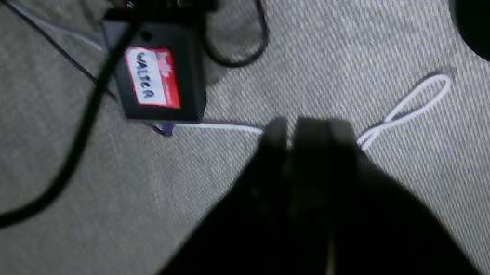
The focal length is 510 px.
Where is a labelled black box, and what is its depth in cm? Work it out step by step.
Pixel: (155, 78)
Edges: (116, 65), (203, 65)
Apparent span = 203 - 116 = 87 px
Actual span: about 9.8 cm
Depth = focal length * actual span / apparent span = 510 * 9.8 / 87 = 57.4 cm
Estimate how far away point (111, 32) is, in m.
0.568
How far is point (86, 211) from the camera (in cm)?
85.8
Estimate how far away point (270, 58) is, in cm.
63.8
